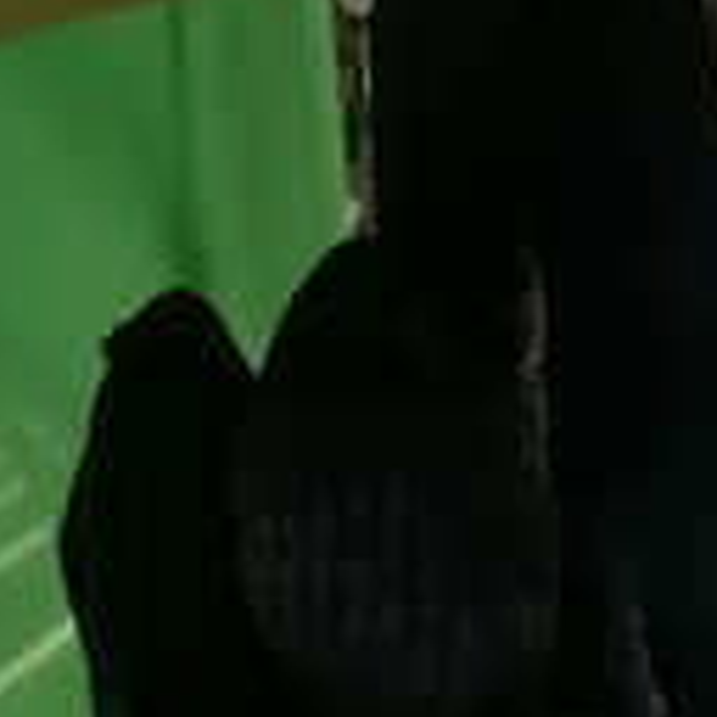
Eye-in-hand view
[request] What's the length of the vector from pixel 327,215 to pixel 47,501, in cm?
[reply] 65.1cm
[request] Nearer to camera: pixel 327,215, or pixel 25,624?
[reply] pixel 25,624
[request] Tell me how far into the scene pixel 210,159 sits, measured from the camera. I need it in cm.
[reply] 127.6cm
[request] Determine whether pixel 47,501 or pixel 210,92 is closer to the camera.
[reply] pixel 47,501
